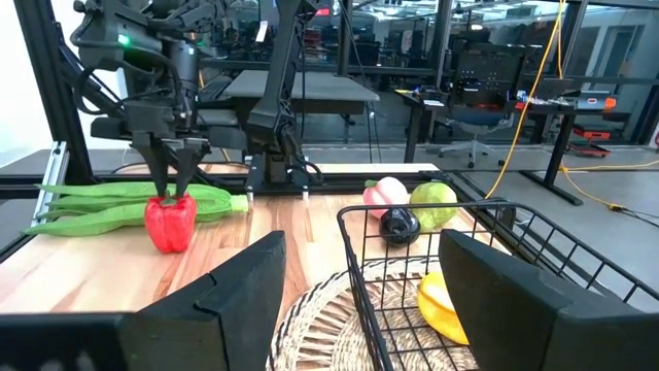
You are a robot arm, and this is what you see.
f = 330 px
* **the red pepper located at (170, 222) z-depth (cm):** 43.6
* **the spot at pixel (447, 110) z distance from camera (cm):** 225.0
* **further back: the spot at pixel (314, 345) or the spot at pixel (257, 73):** spot at pixel (257, 73)
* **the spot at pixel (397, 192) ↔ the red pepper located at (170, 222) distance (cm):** 34.3
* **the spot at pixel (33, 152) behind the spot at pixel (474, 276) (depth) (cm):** 257.5
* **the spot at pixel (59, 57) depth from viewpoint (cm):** 51.1
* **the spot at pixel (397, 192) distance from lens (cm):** 55.6
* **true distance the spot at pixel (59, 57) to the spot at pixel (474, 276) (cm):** 66.6
